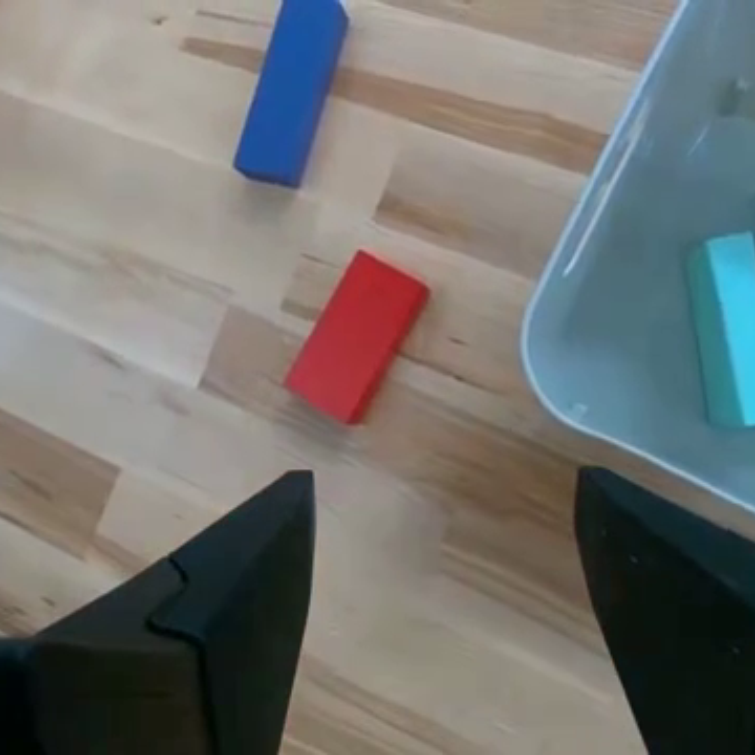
### When handing tools across in bottom-to-top image order, which of the red bar or the blue block @ (288, 57) passes over last?
A) the red bar
B) the blue block
B)

### After applying np.flipud to the image, which would appear higher, the blue block @ (288, 57) or the red bar?
A) the blue block
B) the red bar
B)

